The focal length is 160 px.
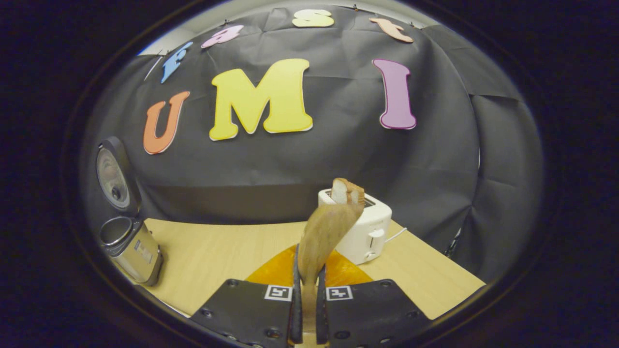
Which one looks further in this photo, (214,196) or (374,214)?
(214,196)

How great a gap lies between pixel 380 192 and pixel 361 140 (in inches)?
8.62

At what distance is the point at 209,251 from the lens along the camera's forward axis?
376mm

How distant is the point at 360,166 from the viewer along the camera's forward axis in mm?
483

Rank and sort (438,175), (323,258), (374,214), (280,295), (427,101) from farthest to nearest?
1. (438,175)
2. (427,101)
3. (374,214)
4. (323,258)
5. (280,295)

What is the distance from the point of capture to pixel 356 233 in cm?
28.0

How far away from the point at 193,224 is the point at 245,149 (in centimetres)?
42.3

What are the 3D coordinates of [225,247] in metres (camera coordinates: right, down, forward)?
(-0.245, 0.201, 0.402)

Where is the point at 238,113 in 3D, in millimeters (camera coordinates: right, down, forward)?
(-221, -276, 428)

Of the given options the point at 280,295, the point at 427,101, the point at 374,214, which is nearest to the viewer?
the point at 280,295

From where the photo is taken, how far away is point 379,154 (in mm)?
469

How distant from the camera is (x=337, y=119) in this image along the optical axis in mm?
430

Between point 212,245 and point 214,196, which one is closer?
point 212,245

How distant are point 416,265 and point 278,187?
1.554ft

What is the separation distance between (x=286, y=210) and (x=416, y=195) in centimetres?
49.0

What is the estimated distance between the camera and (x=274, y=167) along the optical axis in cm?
47.5

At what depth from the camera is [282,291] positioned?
6.7 centimetres

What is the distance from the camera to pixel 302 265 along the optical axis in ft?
0.308

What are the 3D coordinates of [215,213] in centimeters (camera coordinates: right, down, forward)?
(-34.2, 10.5, 52.0)

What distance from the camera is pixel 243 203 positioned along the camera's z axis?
0.510 meters

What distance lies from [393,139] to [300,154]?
310mm

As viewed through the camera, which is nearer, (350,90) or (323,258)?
(323,258)

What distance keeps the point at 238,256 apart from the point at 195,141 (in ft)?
1.518
